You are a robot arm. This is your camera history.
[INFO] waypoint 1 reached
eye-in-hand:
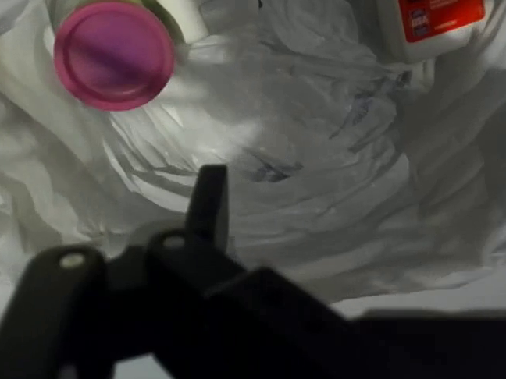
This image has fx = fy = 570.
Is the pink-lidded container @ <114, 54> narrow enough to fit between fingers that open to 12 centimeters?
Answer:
yes
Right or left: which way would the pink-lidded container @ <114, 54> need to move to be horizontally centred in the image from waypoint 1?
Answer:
right
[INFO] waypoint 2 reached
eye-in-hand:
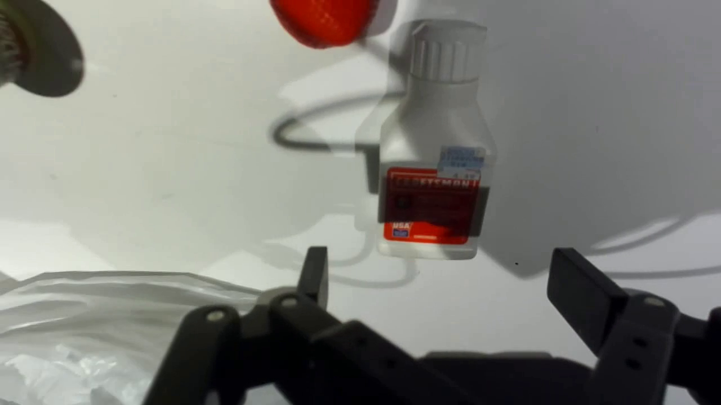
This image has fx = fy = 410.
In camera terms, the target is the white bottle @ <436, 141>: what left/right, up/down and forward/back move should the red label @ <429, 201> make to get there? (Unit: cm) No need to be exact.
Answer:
right 0, then up 3, then back 1
